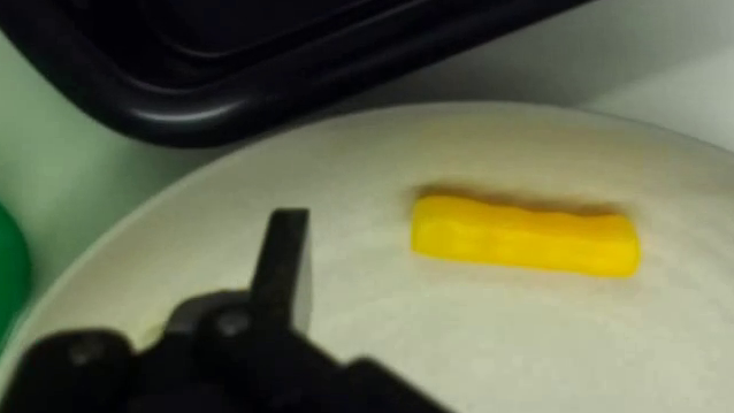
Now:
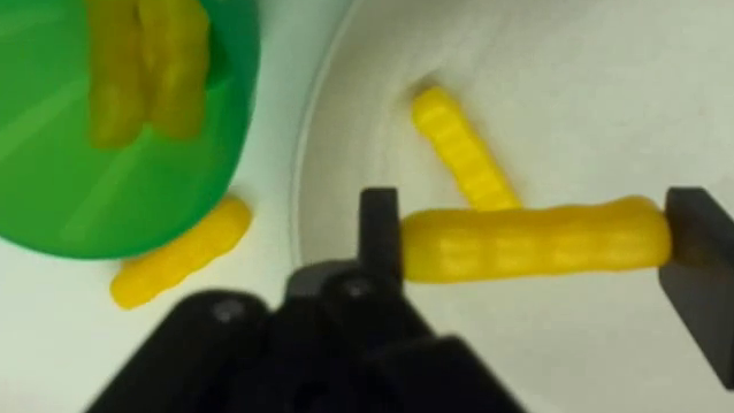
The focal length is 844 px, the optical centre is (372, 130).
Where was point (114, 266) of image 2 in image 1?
out of view
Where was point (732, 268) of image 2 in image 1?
on the gripper
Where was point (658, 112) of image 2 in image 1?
out of view
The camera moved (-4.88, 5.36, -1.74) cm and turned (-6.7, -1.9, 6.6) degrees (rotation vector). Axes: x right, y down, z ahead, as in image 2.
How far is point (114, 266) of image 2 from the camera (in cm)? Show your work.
In image 1: out of view, so can't triangulate
Depth by eye ≈ 28.3 cm
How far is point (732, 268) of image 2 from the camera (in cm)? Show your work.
In image 1: it moves with the camera, so can't triangulate
Depth by eye ≈ 13.4 cm
